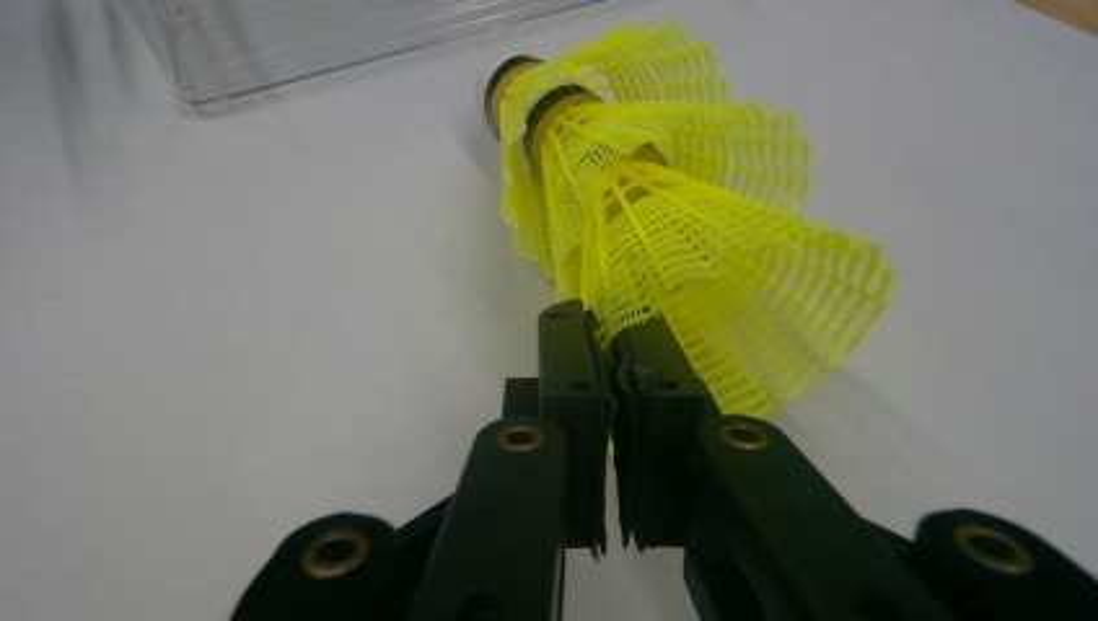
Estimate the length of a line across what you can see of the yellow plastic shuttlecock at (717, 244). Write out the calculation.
Physical span ≈ 12.2 cm
Edges: (513, 62), (841, 355)
Span in the image = √((841 − 513)² + (355 − 62)²) = 440 px
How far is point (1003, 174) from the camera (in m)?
0.186
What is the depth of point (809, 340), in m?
0.139
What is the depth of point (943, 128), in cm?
20.0
